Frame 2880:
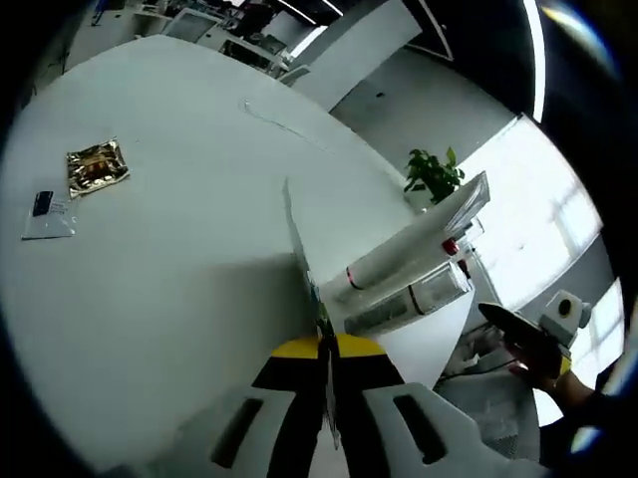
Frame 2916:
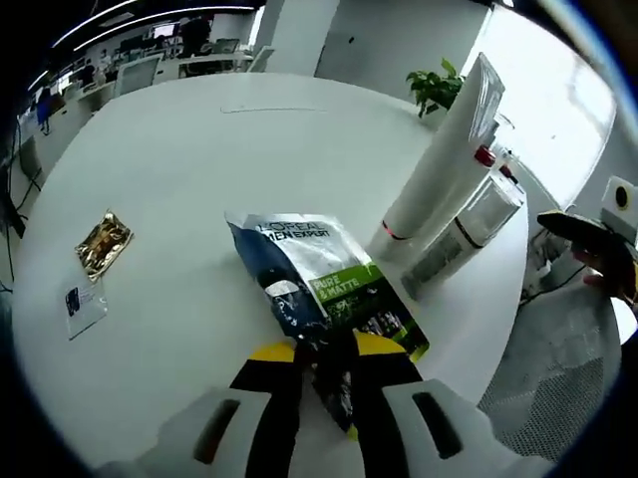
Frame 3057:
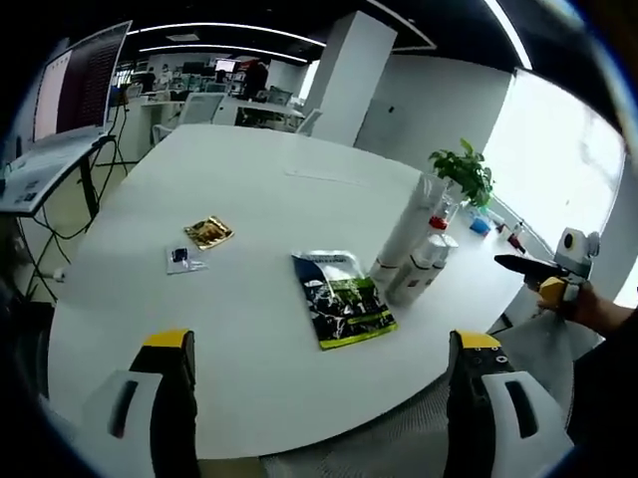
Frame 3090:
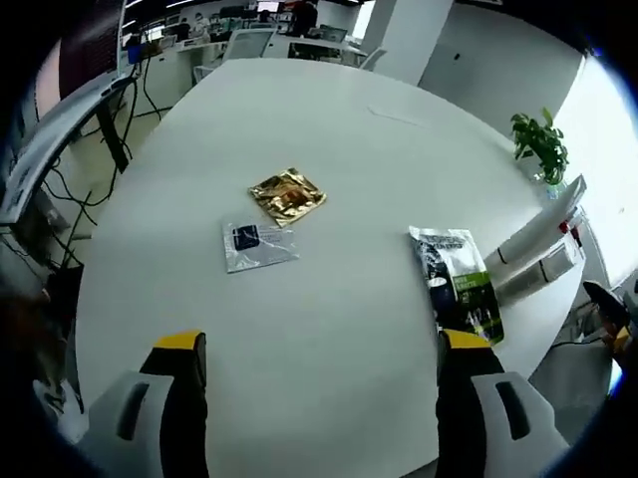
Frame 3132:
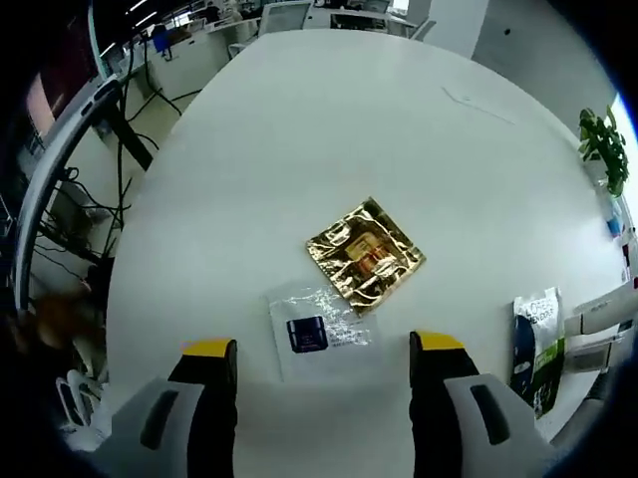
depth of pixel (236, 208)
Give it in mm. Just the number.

164

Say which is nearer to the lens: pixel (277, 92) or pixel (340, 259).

pixel (340, 259)

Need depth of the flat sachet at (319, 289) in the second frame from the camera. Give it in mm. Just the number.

127

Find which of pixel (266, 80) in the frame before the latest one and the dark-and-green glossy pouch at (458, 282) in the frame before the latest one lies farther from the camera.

pixel (266, 80) in the frame before the latest one

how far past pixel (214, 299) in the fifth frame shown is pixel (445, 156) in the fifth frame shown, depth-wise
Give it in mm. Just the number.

51

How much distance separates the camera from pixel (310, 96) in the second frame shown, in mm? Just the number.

530

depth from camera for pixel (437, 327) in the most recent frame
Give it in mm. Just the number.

123

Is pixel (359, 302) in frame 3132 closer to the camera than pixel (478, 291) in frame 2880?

yes

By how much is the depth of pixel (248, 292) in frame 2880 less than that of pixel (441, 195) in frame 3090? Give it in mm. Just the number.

123

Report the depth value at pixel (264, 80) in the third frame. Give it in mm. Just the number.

3210

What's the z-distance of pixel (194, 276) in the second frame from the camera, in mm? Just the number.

137

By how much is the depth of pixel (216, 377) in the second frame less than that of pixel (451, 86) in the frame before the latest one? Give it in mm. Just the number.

2013

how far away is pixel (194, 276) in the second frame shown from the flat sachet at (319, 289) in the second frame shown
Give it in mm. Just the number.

96

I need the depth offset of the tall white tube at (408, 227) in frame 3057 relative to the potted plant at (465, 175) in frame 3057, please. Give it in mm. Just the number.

-568

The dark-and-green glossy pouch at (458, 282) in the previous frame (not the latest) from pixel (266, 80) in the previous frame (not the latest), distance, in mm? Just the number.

609

